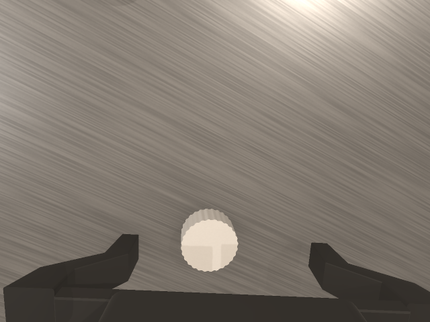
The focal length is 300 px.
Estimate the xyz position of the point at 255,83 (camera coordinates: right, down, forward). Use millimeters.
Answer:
(19, -36, 139)

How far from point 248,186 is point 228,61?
0.061 m

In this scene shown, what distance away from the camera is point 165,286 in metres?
0.158

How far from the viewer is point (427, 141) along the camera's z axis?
0.509 ft

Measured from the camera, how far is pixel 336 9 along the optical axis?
0.445 ft

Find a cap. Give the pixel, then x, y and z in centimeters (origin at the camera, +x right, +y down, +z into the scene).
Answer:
(208, 240), at (-0.3, 3.7, 14.0)

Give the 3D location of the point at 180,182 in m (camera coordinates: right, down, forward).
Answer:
(-0.017, 0.010, 0.146)

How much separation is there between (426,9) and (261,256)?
0.478 ft

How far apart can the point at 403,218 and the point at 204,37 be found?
14.3 cm

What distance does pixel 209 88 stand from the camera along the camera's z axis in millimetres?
138

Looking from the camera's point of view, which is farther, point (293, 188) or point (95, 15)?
point (293, 188)

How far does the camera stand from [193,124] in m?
0.140

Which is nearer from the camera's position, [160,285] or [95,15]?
[95,15]

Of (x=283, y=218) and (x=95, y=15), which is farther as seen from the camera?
(x=283, y=218)

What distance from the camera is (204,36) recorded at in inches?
5.21

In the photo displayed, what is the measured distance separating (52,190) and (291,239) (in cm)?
12.3

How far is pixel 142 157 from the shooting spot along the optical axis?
5.56 inches

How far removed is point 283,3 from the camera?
0.133m
